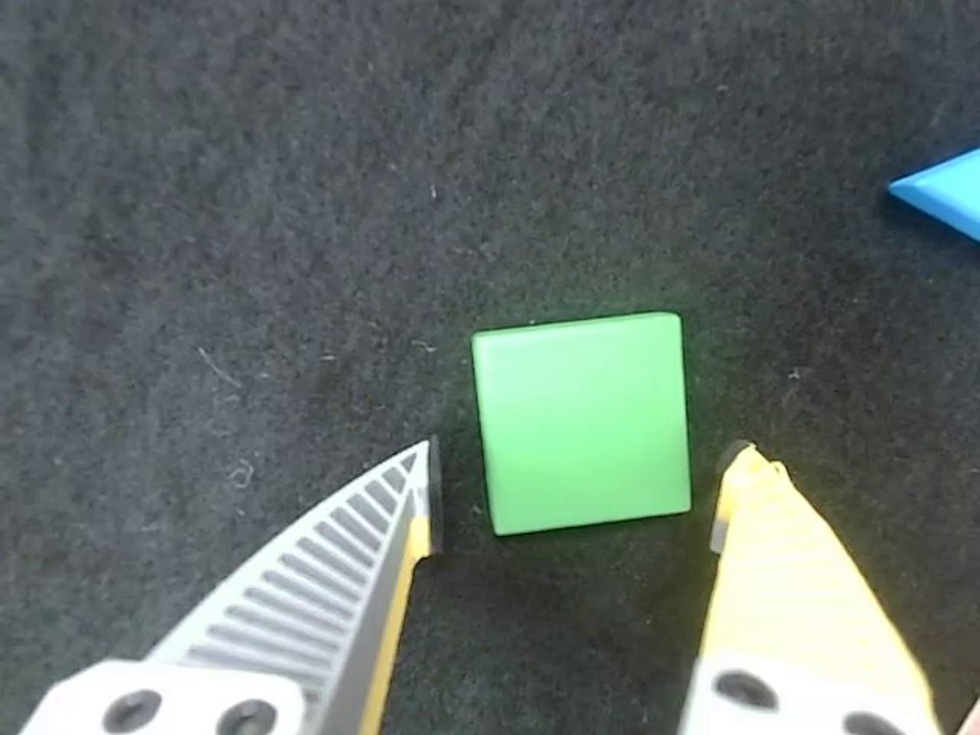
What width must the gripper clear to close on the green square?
3.8 centimeters.
